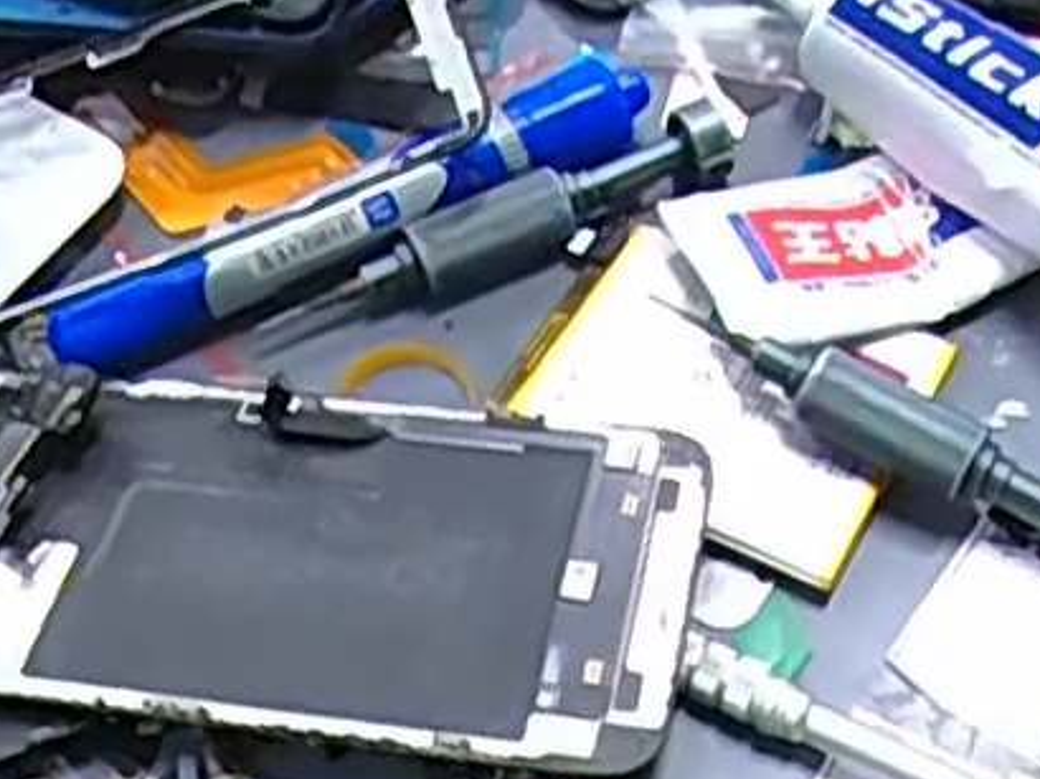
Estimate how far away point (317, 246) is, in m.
0.338
